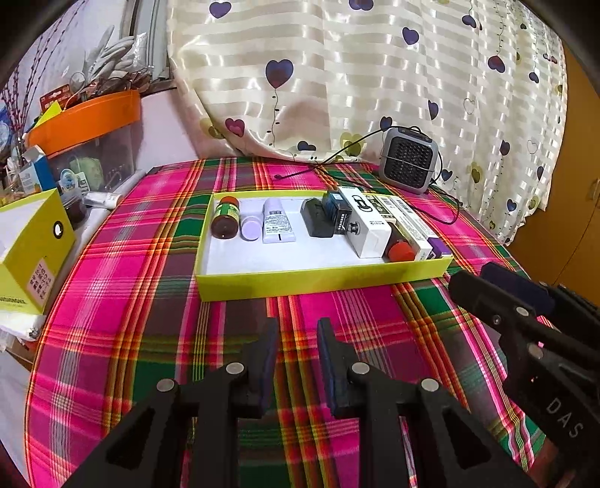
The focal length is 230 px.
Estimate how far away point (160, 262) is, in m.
0.225
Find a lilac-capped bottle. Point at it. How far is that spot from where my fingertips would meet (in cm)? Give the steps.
Where the fingertips would meet: pixel (296, 323), depth ≈ 13.1 cm
Lilac-capped bottle: pixel (250, 229), depth ≈ 24.6 cm
Forward = object depth - fingertip depth = 24.6 - 13.1 = 11.5 cm
Right of the fingertips ≈ -5.1 cm
Down from the fingertips ≈ -7.2 cm
Total distance = √(forward² + right² + down²) = √(11.5² + (-5.1)² + (-7.2)²) = 14.5 cm
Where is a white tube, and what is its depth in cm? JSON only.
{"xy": [278, 225], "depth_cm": 26.9}
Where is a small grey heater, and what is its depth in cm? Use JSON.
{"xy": [409, 163], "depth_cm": 40.6}
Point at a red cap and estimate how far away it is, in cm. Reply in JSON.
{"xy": [230, 200], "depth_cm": 27.0}
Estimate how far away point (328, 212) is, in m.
0.283
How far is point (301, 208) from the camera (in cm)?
31.1
